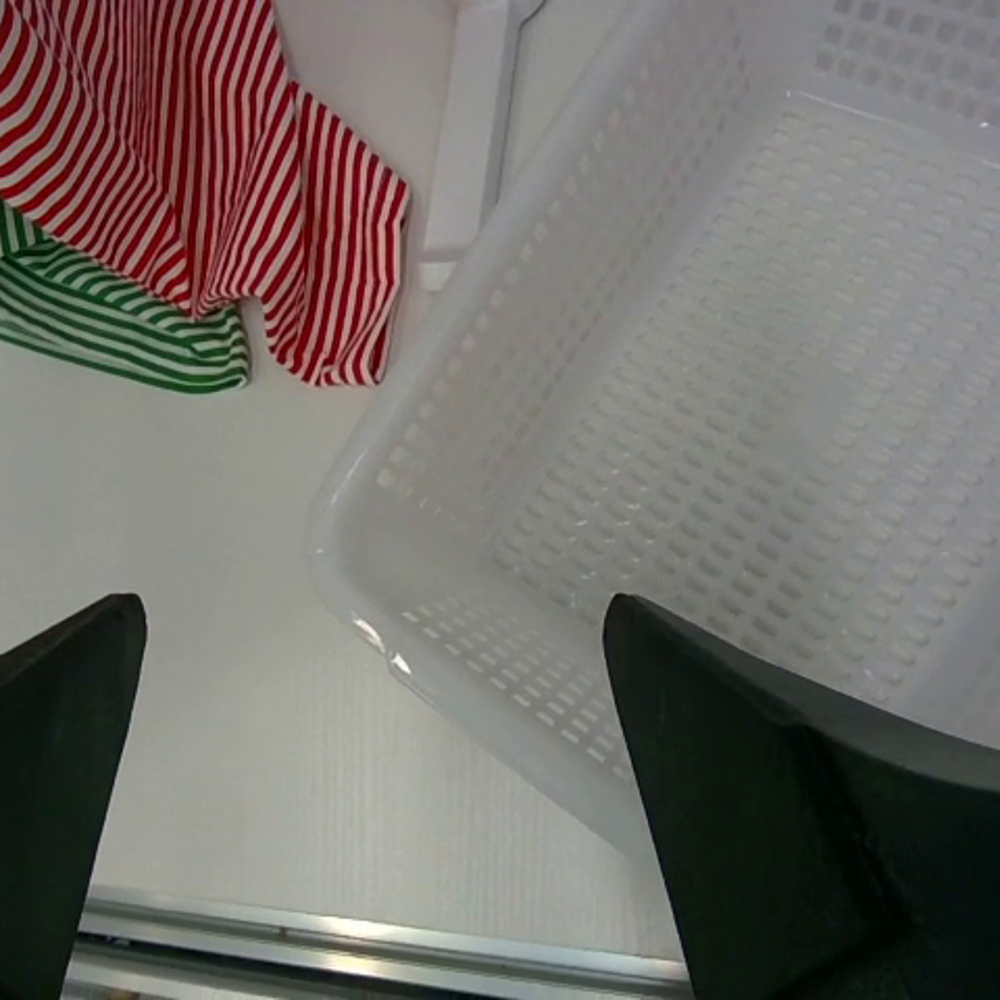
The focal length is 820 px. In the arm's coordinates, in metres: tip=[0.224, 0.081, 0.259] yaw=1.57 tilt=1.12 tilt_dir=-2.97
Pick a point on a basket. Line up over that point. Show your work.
Basket: at (717, 380)
Going straight down, the gripper lands at: (549, 654)
Offset right in the picture ≈ 0.077 m
Offset up in the picture ≈ 0.121 m
Picture right, in the arm's axes = (cos(yaw), sin(yaw)) = (cos(1.57), sin(1.57)) = (0.001, 1.000)
Picture up, in the arm's axes = (-sin(yaw), cos(yaw)) = (-1.000, 0.001)
Move = offset right × picture right + offset up × picture up = 0.077 × (0.001, 1.000) + 0.121 × (-1.000, 0.001) = (-0.121, 0.077) m
Goal = tip + move = (0.224, 0.081) + (-0.121, 0.077) = (0.103, 0.158) m
Length of the move = √((-0.121)² + 0.077²) = 0.143 m
Lined up before the move (within 0.02 m)? 0.143 ≥ 0.02, so no
